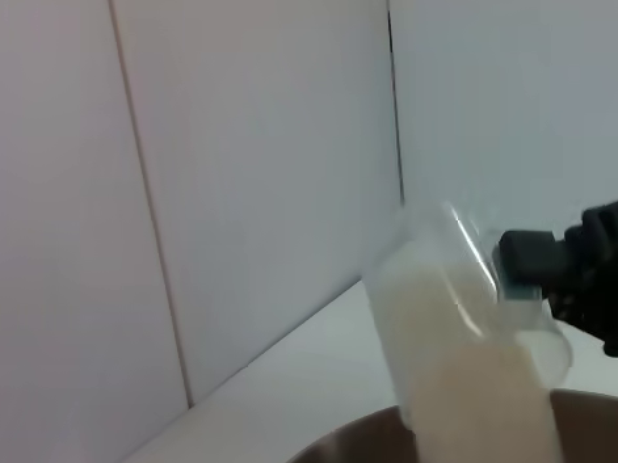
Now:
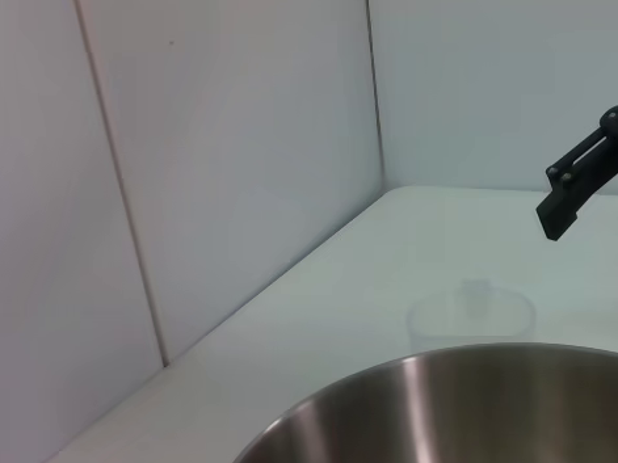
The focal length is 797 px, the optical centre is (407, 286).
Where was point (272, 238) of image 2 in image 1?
[294, 286]
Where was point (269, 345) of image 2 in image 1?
[289, 388]
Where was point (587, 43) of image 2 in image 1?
[597, 108]
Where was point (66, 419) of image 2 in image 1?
[96, 453]
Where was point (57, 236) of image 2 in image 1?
[96, 280]
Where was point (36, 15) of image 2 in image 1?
[86, 77]
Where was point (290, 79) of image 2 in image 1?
[316, 138]
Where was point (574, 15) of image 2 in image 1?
[585, 81]
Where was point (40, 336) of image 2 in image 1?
[76, 373]
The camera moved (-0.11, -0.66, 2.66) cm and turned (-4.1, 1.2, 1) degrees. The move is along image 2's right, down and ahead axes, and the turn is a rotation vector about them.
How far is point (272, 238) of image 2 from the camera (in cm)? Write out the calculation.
Same point in image 1: (294, 286)
Lens distortion: small
With the camera's turn undone = (294, 286) rotated by (4.1, -1.2, -1) degrees = (276, 231)
Parallax in y = 231 - 238 = -7 px, too small to triangulate
Depth by eye ~ 67.5 cm
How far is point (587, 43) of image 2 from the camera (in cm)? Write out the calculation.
Same point in image 1: (597, 108)
Lens distortion: small
With the camera's turn undone = (597, 108) rotated by (4.1, -1.2, -1) degrees = (579, 45)
Parallax in x = 579 - 587 = -8 px, too small to triangulate
Depth by eye ~ 75.8 cm
